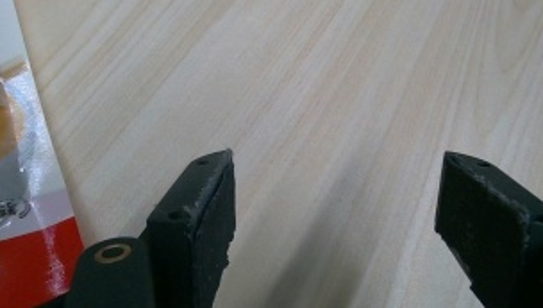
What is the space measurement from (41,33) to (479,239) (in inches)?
6.34

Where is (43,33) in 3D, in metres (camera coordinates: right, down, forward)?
(-0.084, -0.045, 0.151)

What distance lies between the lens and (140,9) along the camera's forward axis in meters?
0.160

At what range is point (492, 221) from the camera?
7.4cm

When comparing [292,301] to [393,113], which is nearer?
[292,301]

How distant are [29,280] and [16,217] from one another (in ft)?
0.060

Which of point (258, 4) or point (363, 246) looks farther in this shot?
point (258, 4)

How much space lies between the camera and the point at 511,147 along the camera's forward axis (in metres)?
0.153

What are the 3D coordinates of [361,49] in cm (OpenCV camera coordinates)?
(3.9, -4.5, 16.5)

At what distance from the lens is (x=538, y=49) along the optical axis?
178 mm

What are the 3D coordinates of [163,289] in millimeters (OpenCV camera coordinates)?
(-19, 24, 71)

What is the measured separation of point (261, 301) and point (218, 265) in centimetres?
4.3

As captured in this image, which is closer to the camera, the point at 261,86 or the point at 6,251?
the point at 6,251

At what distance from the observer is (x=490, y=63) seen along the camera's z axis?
17.0 cm

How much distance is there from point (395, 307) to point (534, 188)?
0.254ft

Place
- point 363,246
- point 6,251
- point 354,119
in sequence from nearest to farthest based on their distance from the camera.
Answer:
1. point 6,251
2. point 363,246
3. point 354,119

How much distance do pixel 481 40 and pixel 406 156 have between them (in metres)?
0.078

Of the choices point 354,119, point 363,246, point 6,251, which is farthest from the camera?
point 354,119

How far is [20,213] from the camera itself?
0.115 metres

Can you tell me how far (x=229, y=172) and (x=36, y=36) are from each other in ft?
0.348

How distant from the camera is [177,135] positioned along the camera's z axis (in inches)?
5.55

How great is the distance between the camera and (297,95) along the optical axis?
0.153 metres

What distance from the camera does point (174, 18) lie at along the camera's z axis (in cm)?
16.1
